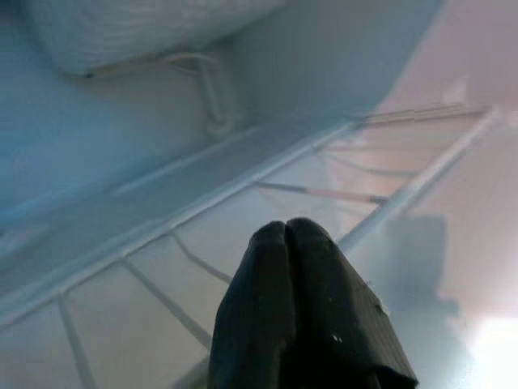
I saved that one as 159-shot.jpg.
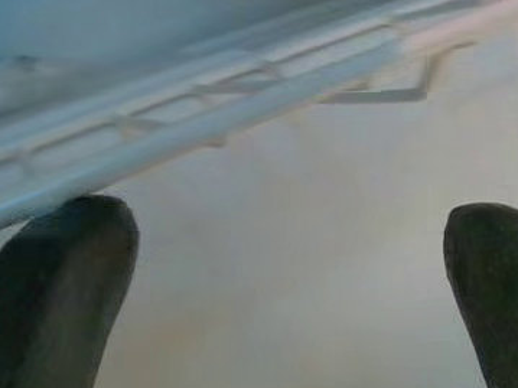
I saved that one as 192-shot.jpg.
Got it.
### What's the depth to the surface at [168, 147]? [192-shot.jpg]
10 centimetres

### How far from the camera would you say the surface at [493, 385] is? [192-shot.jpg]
9 centimetres

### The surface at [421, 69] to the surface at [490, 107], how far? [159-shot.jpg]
5 centimetres

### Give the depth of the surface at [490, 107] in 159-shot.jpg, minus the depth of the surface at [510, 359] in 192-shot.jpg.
12 centimetres

